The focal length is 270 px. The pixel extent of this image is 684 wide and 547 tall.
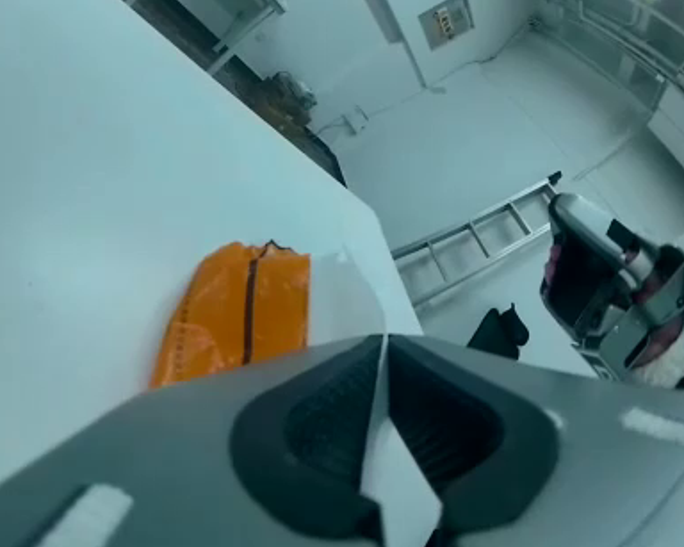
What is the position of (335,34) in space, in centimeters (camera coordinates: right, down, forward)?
(-12.2, -192.3, 166.2)

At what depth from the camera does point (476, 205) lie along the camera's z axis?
6.259 feet

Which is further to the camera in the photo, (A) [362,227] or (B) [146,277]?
(A) [362,227]

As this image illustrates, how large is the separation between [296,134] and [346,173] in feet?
2.18

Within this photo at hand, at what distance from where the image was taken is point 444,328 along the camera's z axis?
1.94m

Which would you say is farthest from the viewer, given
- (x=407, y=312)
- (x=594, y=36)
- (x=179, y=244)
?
(x=594, y=36)

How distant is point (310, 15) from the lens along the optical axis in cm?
148.0

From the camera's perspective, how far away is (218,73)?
1.51m

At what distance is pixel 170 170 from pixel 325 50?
2.37m

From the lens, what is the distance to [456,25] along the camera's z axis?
1607 mm

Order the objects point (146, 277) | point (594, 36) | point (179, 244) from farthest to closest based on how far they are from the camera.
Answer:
point (594, 36) > point (179, 244) > point (146, 277)

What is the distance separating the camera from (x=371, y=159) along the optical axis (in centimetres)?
249.0

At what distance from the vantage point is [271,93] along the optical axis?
1765 millimetres

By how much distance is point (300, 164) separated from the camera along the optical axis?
421mm

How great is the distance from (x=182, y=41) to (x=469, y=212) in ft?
8.02

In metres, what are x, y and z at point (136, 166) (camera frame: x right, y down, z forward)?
(-0.162, -0.072, 0.175)

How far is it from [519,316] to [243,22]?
2975 mm

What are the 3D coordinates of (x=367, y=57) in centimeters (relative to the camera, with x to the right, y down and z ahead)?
(17.6, -190.2, 189.4)

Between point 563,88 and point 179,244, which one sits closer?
point 179,244

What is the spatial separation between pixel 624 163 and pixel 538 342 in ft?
5.12

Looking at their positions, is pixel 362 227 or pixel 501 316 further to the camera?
pixel 501 316

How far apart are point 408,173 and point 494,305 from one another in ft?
4.43

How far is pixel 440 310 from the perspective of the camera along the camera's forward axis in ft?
6.45
